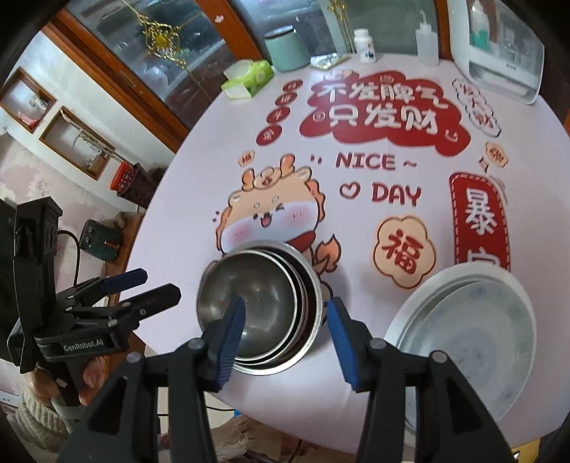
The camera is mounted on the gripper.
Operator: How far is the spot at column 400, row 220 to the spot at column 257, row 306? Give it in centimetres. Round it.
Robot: 20 cm
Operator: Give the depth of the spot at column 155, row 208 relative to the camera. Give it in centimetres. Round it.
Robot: 47 cm
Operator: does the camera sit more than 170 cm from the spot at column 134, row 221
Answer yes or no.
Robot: no
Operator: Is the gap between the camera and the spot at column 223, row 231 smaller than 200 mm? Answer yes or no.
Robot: no
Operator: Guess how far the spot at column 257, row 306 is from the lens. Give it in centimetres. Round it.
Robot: 21 cm
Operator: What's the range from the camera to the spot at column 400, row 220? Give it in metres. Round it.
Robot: 0.25 m
